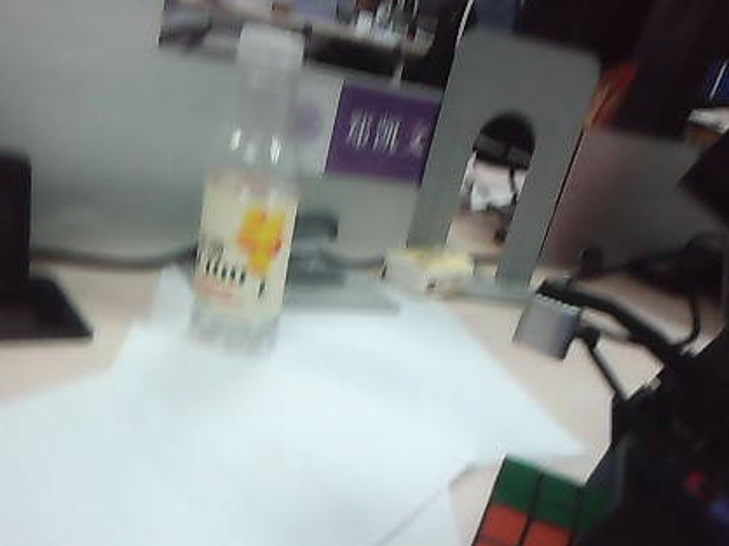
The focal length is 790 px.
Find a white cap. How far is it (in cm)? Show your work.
Location: (264, 46)
Edge pixels: (240, 42), (302, 51)
Apparent size = √((302 - 240)² + (51 - 42)²) = 63 px
Physical size ≈ 3.9 cm
Distance = focal length × physical size / apparent size = 790 × 3.9 / 63 = 48.9 cm
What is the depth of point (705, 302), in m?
1.005
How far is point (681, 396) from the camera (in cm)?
31.7
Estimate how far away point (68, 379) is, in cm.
49.1
